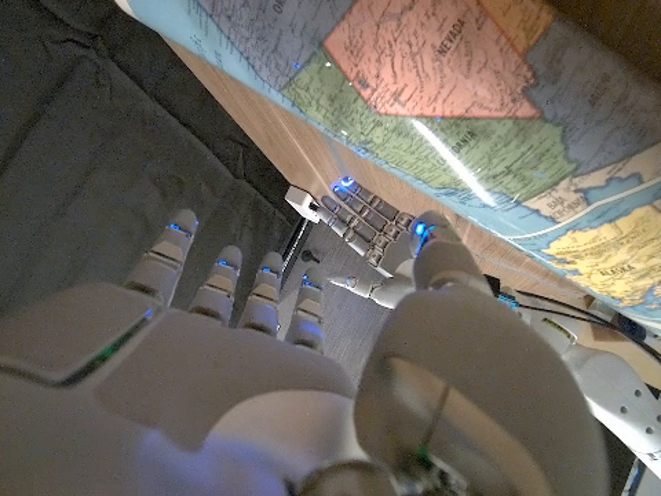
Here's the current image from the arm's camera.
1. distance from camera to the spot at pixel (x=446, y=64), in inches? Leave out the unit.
6.7
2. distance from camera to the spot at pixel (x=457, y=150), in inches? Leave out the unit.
7.6
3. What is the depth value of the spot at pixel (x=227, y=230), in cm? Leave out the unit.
90.6
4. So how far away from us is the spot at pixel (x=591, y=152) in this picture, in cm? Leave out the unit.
18.0
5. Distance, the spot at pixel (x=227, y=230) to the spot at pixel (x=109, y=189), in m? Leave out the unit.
0.338
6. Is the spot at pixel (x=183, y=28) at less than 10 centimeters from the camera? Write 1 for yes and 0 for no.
0
